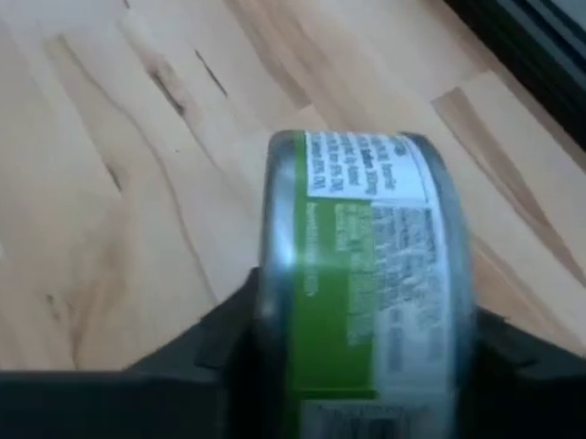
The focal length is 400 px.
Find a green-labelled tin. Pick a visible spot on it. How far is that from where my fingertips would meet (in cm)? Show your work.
Where the fingertips would meet: at (342, 289), depth: about 10.9 cm
Green-labelled tin: at (365, 267), depth: about 6.8 cm
Forward = object depth - fingertip depth = 6.8 - 10.9 = -4.1 cm
Right of the fingertips: about 0.0 cm
Down from the fingertips: about -1.1 cm
Straight-line distance = sqrt(forward^2 + right^2 + down^2) = sqrt((-4.1)^2 + 0.0^2 + (-1.1)^2) = 4.2 cm
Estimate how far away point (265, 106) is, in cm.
17.3
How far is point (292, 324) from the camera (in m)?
0.066
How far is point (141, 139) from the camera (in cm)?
16.2
